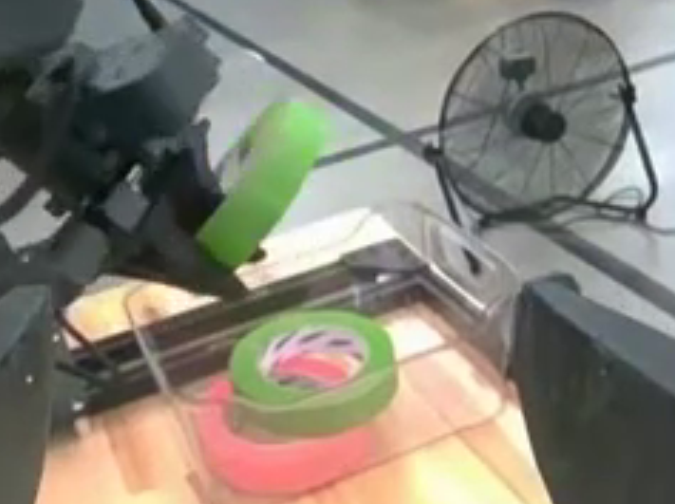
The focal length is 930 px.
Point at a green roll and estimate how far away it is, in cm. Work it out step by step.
Pixel: (314, 343)
Edge pixels: (229, 374), (397, 374)
Size in the image = 397 - 229 = 168 px
Actual size ≈ 11.6 cm
Distance from the camera = focal length × actual size / size in the image = 930 × 11.6 / 168 = 64.2 cm
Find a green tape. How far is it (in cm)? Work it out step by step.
Pixel: (263, 169)
Edge pixels: (212, 255), (303, 103)
Size in the image = √((303 - 212)² + (255 - 103)²) = 177 px
Actual size ≈ 8.8 cm
Distance from the camera = focal length × actual size / size in the image = 930 × 8.8 / 177 = 46.2 cm
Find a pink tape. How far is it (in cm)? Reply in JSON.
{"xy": [263, 468], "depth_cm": 61.7}
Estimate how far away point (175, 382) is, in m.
0.748
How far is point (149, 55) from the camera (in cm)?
41.2
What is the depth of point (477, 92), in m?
2.393
